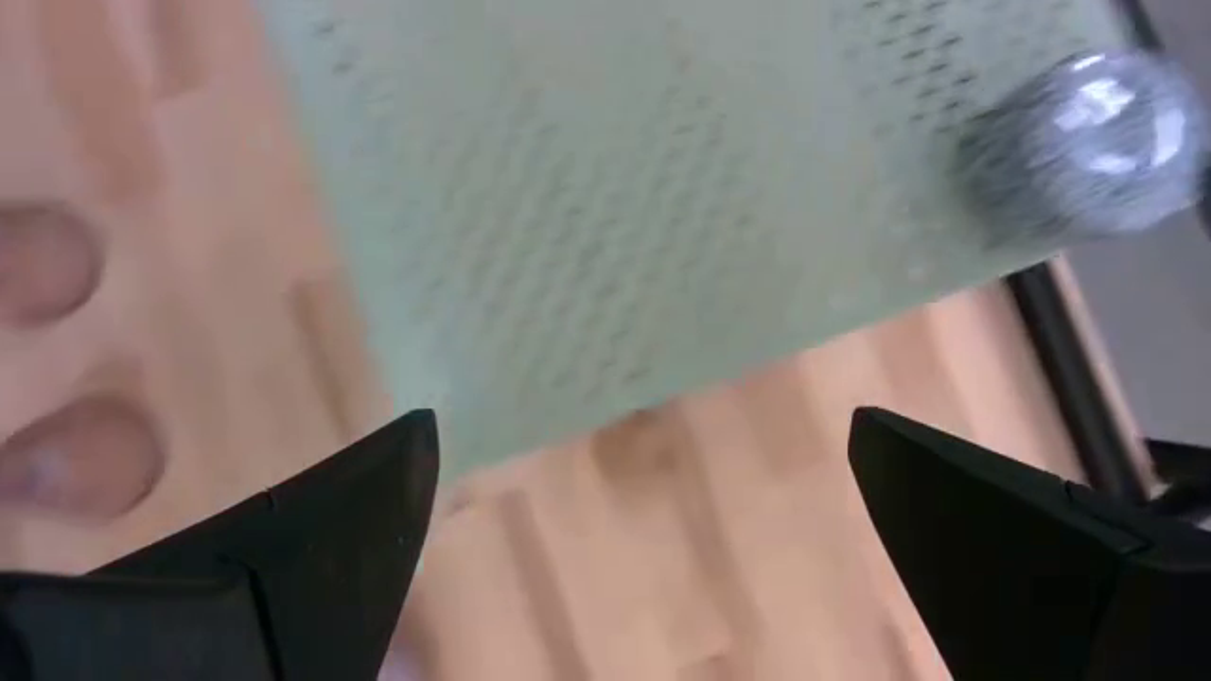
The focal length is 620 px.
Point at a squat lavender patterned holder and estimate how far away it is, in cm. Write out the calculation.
Pixel: (1083, 152)
Endpoints: (1077, 58), (1086, 234)
Size in the image = sqrt((1086 - 1077)^2 + (234 - 58)^2) = 176 px
True size ≈ 5.8 cm
Depth = focal length * true size / size in the image = 620 * 5.8 / 176 = 20.4 cm
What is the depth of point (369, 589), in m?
0.08
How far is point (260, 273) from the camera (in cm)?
35.2
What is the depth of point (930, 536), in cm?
8.7
